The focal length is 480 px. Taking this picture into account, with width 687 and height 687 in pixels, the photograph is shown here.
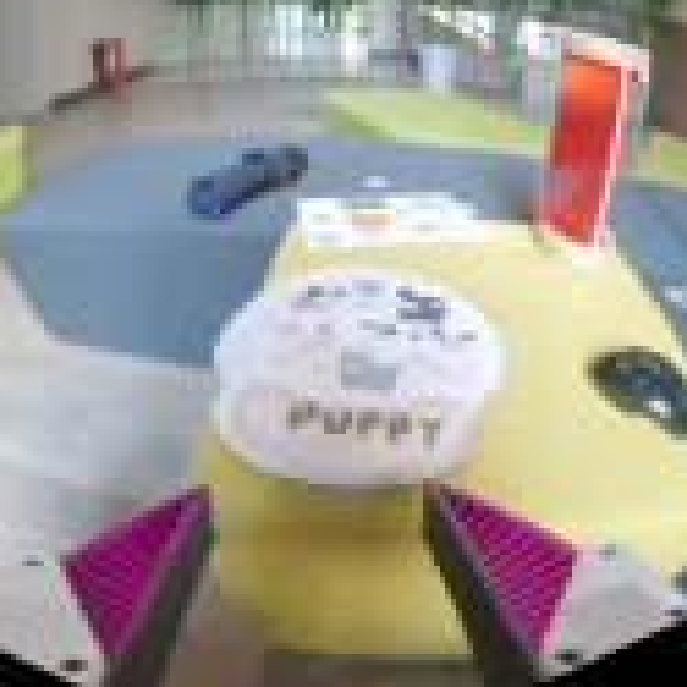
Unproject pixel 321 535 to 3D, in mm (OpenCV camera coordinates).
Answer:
(-11, 113, 266)

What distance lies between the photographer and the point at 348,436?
0.28 m

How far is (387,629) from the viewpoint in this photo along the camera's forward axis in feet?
1.27

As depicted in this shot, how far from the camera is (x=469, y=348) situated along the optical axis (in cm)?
37.0

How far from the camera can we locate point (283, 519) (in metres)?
0.26

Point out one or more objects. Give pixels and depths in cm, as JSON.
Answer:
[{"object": "yellow table", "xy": [574, 458], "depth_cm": 29.0}, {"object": "round white mat", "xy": [359, 365], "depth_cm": 35.2}, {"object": "mouse", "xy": [651, 387], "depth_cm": 30.4}]

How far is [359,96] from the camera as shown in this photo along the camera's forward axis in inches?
54.27

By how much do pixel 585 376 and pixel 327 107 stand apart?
129.2cm

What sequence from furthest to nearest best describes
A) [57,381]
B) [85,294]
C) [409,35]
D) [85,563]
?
[409,35], [57,381], [85,294], [85,563]

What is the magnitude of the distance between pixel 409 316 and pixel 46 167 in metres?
2.72

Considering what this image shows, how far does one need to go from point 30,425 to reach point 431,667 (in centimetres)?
83.6

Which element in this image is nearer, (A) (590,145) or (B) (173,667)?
(A) (590,145)

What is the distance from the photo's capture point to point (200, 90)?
3.76m

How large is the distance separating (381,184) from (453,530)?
0.71 metres

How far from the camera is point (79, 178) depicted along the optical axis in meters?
0.84

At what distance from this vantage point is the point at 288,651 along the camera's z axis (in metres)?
0.54

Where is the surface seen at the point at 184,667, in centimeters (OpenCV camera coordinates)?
(-19.9, 44.0, 50.4)

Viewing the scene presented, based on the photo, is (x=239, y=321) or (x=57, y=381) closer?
(x=239, y=321)
